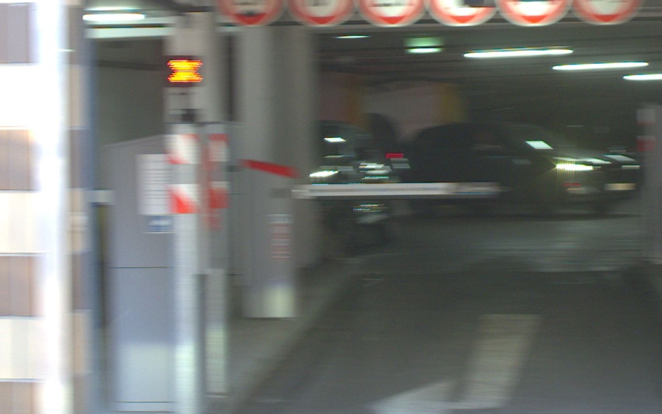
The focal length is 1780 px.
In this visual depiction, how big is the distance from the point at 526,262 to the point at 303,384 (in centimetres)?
829

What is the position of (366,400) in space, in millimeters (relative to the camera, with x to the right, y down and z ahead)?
(198, 1083, 10027)

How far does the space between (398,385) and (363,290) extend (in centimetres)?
491

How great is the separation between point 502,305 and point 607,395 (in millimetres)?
4135

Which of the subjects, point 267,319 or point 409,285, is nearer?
point 267,319

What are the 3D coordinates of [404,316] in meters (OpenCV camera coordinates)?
(0.57, 0.84, 13.84)

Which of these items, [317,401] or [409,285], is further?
[409,285]

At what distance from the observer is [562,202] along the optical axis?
29.4 metres

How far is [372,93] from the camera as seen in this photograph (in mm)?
30101

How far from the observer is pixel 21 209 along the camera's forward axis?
7191 millimetres

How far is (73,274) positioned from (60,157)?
0.47 metres

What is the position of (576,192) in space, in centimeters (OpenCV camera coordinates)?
(412, -23, 2992)

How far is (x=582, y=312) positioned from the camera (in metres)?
13.9

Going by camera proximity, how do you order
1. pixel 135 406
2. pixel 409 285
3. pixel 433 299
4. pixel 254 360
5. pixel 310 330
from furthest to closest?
pixel 409 285, pixel 433 299, pixel 310 330, pixel 254 360, pixel 135 406

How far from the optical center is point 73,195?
281 inches

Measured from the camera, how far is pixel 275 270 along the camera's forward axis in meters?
12.5

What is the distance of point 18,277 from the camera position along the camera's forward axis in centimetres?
719

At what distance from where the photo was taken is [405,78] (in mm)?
30328

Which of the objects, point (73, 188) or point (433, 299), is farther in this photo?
point (433, 299)

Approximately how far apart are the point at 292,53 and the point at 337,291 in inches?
86.1

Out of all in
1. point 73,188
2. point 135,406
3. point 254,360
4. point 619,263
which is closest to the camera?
point 73,188

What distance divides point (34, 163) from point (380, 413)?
125 inches

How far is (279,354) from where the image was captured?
11093 millimetres
